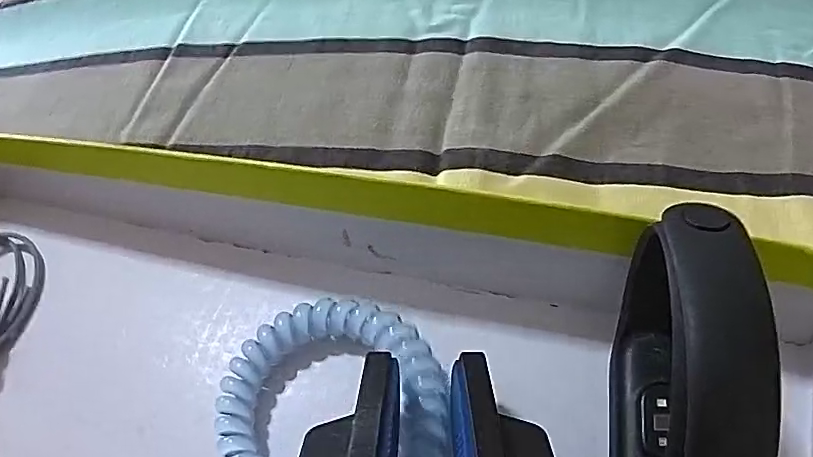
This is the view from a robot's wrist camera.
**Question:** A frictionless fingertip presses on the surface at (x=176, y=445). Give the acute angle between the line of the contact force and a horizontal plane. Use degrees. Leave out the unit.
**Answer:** 89

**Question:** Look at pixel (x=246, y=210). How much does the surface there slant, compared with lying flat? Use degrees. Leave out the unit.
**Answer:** 75

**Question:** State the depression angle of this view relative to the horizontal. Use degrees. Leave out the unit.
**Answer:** 55

